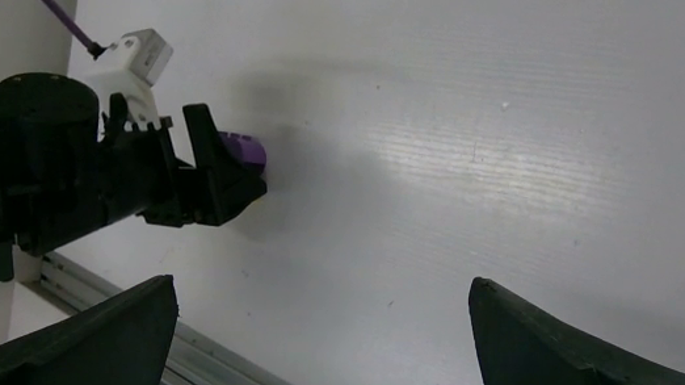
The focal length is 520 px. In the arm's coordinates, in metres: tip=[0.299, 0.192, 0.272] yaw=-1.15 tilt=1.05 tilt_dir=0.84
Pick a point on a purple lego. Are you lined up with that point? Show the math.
Purple lego: at (248, 150)
Going straight down, the gripper lands at: (545, 263)
Offset right in the picture ≈ -0.255 m
Offset up in the picture ≈ 0.100 m
Picture right, in the arm's axes = (cos(yaw), sin(yaw)) = (cos(-1.15), sin(-1.15)) = (0.408, -0.913)
Picture up, in the arm's axes = (-sin(yaw), cos(yaw)) = (0.913, 0.408)
Move = offset right · picture right + offset up · picture up = -0.255 · (0.408, -0.913) + 0.100 · (0.913, 0.408) = (-0.013, 0.274) m
Goal = tip + move = (0.299, 0.192) + (-0.013, 0.274) = (0.286, 0.466) m
Distance to move = √((-0.013)² + 0.274²) = 0.274 m
Lined up (within 0.02 m)? 0.274 ≥ 0.02, so no
